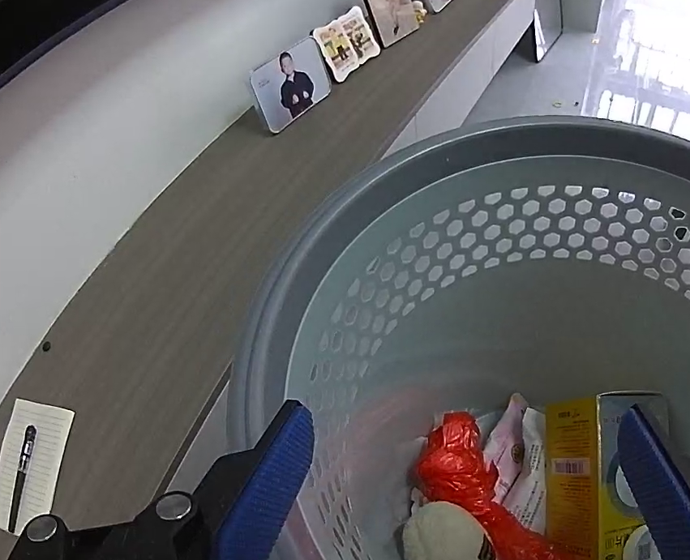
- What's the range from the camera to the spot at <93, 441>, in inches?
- Roughly 20.7 in from the viewpoint.
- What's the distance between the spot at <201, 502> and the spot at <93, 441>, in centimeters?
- Just about 54.8 cm.
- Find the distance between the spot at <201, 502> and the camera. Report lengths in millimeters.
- Roughly 82 mm from the viewpoint.
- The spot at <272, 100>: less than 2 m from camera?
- Yes.
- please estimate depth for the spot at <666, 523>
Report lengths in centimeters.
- Its depth is about 6.9 cm.
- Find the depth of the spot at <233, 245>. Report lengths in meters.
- About 0.687 m from the camera.
